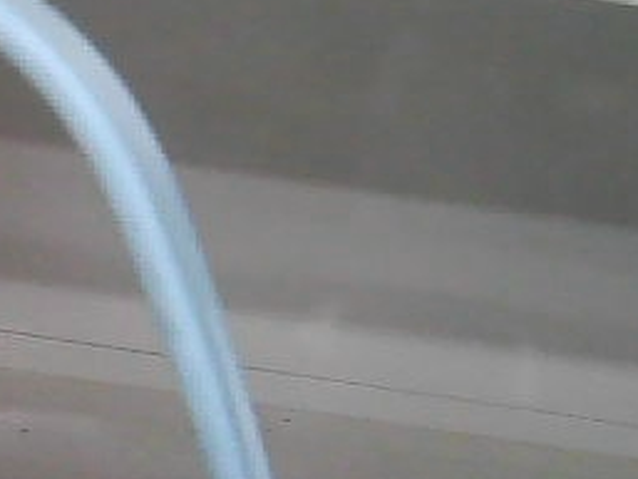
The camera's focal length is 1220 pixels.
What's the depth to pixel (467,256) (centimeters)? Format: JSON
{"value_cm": 62.8}
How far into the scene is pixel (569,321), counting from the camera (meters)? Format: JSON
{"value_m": 0.640}
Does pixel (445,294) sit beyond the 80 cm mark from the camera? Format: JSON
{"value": false}
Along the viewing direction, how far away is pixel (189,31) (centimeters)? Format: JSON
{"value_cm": 56.9}
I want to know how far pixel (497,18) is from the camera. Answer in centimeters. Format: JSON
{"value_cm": 56.1}
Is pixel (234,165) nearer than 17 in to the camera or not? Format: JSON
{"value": false}
